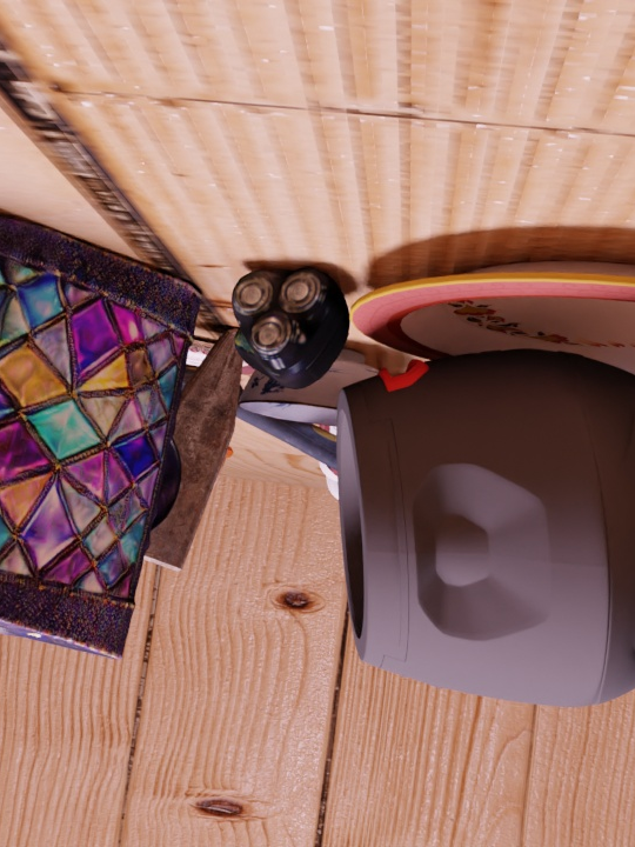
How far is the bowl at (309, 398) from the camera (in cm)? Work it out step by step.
Opposite edges: (240, 408), (378, 373)
True span ≈ 9.7 cm
Apparent span = √((378 - 240)² + (408 - 373)²) = 142 px
Focal length ≈ 1080 px
Distance from the camera = focal length × true span / apparent span = 1080 × 9.7 / 142 = 73.8 cm
